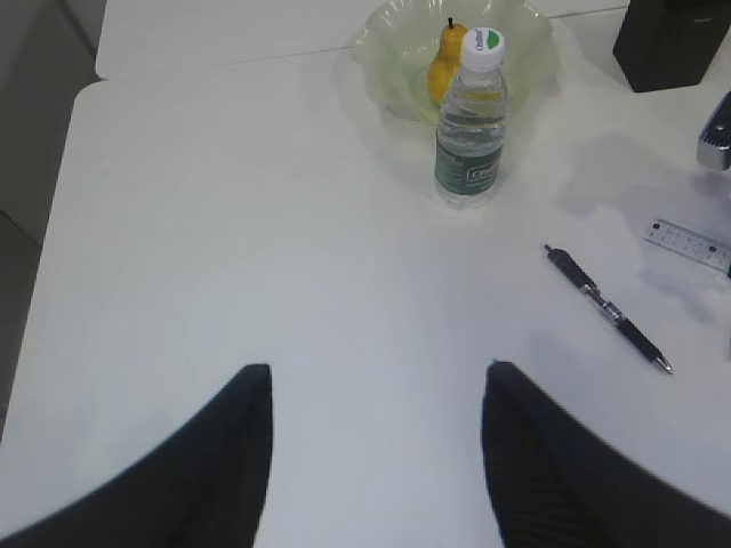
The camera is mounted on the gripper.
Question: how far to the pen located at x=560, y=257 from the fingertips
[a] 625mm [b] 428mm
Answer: [b] 428mm

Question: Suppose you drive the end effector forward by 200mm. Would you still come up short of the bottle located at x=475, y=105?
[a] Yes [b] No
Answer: [a] Yes

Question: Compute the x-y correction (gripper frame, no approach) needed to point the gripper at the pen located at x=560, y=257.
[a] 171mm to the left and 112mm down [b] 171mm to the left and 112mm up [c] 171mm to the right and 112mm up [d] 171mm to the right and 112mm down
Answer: [d] 171mm to the right and 112mm down

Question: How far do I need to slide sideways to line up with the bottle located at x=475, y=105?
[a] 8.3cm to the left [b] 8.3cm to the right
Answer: [b] 8.3cm to the right

